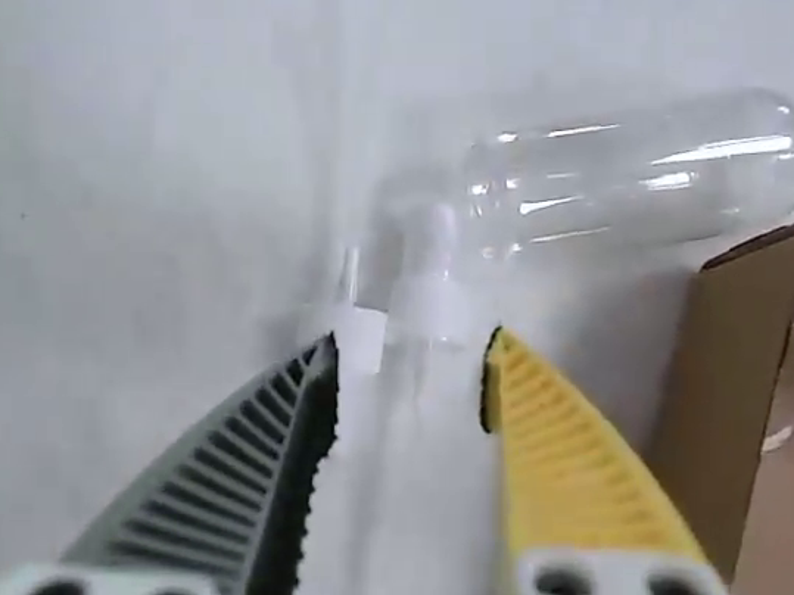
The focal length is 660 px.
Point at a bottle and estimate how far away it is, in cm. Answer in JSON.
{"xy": [721, 162], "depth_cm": 22.1}
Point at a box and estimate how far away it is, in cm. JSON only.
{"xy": [774, 516], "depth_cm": 19.0}
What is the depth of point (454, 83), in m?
0.214
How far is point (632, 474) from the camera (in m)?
0.095
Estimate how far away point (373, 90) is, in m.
0.209
